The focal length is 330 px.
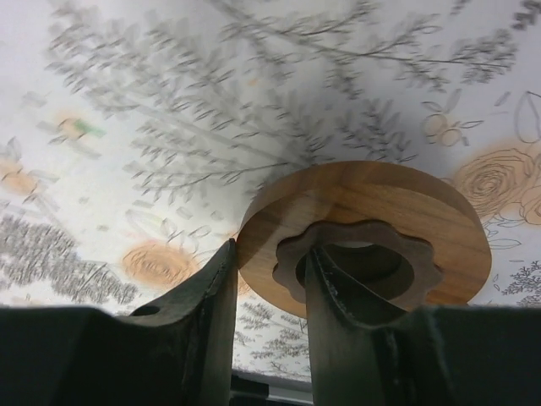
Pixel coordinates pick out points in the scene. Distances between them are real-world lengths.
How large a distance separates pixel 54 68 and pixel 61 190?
0.184 ft

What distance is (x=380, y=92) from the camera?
12.1cm

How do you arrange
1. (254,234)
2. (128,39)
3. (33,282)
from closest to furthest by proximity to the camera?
(128,39), (254,234), (33,282)

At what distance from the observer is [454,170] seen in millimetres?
146

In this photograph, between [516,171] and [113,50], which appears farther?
[516,171]

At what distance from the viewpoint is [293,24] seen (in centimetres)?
10.5

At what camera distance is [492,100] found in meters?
0.124

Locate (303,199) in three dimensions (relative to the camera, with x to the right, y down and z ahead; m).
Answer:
(0.010, -0.002, 0.112)

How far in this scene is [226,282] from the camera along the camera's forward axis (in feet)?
0.308

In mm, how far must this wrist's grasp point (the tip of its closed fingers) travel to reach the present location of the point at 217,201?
33

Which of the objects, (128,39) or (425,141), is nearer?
(128,39)

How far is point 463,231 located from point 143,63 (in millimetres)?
124

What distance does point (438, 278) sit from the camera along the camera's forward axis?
13.1 centimetres

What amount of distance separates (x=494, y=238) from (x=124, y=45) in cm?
19.6

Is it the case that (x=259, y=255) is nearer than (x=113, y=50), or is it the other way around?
(x=113, y=50)

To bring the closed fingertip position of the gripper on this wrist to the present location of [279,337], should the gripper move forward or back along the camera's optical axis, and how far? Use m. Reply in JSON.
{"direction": "forward", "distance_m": 0.094}

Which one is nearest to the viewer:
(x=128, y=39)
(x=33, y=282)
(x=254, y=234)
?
(x=128, y=39)

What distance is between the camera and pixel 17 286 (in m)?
0.191

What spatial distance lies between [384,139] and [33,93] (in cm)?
13.2

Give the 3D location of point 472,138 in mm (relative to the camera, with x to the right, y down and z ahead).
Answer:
(82, -28, 135)

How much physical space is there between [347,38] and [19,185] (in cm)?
14.7

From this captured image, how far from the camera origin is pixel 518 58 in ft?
0.374

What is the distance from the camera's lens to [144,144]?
0.431ft

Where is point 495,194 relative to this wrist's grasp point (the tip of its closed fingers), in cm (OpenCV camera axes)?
(10.7, -2.5, 0.7)

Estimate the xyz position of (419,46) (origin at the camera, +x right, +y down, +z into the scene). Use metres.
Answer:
(0.049, -0.054, 0.110)

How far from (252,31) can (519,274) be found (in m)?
0.209

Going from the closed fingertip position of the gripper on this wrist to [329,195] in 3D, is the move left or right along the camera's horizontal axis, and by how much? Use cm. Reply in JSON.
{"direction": "right", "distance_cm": 2.0}
